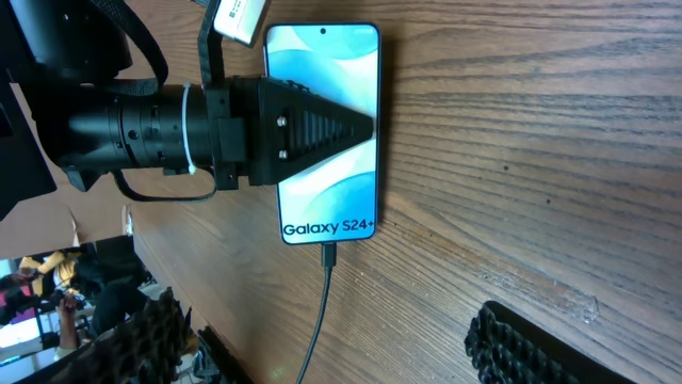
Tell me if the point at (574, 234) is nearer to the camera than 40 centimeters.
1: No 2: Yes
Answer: 2: Yes
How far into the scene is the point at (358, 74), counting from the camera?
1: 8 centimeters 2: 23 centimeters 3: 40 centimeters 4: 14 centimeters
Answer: 2: 23 centimeters
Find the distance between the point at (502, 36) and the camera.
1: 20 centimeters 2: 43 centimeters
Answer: 1: 20 centimeters
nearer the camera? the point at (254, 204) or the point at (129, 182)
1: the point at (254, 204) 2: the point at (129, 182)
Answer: 1: the point at (254, 204)
